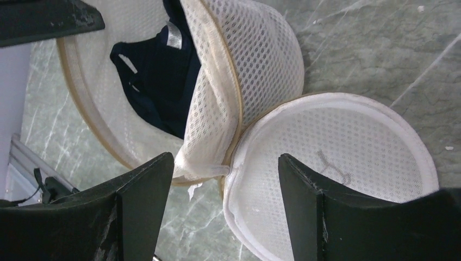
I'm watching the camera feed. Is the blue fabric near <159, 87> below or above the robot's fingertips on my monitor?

above

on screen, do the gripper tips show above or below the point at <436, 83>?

below

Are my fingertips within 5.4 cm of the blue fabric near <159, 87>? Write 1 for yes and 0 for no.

0

